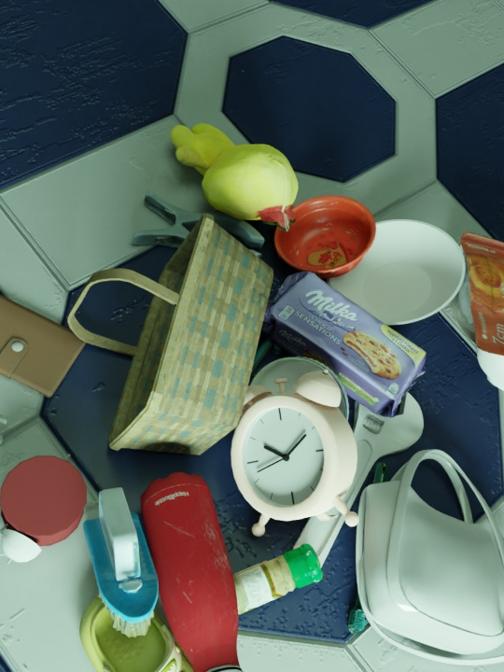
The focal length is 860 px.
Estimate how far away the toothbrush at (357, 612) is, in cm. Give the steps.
Opposite edges: (378, 461), (356, 634)
Actual size across the view ≈ 19.1 cm
Size in pixels = √((378 − 356)² + (634 − 461)²) = 174 px
Depth = focal length × actual size / size in pixels = 860 × 19.1 / 174 = 94.4 cm
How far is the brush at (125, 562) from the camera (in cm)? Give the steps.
Opposite edges: (105, 488), (140, 636)
Actual size across the view ≈ 14.5 cm
Size in pixels = √((140 − 105)² + (636 − 488)²) = 152 px
Depth = focal length × actual size / size in pixels = 860 × 14.5 / 152 = 82.0 cm
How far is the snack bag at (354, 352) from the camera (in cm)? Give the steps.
Opposite edges: (273, 296), (409, 389)
Actual size across the view ≈ 19.6 cm
Size in pixels = √((409 − 273)² + (389 − 296)²) = 165 px
Depth = focal length × actual size / size in pixels = 860 × 19.6 / 165 = 102.2 cm
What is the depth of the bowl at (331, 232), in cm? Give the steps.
Opposite edges: (273, 237), (375, 237)
Actual size across the view ≈ 13.0 cm
Size in pixels = 375 − 273 = 102 px
Depth = focal length × actual size / size in pixels = 860 × 13.0 / 102 = 109.6 cm
